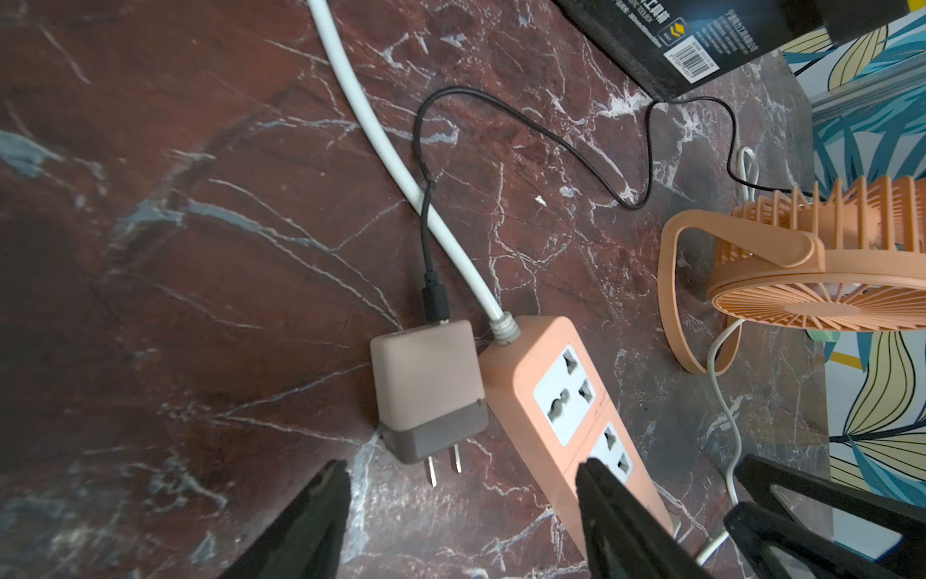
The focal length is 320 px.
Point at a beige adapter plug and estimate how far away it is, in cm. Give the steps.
Location: (426, 365)
Opposite edges: (379, 415), (484, 395)
Span in pixels = sqrt((484 - 379)**2 + (415 - 395)**2) = 107 px
Actual span ~ 4.3 cm
Distance = focal length * actual span / span in pixels = 320 * 4.3 / 107 = 12.9 cm
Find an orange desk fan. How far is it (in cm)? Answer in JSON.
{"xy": [818, 264], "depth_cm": 19.3}
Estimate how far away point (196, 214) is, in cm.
11.2
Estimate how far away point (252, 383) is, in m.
0.117
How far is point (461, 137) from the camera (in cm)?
17.3
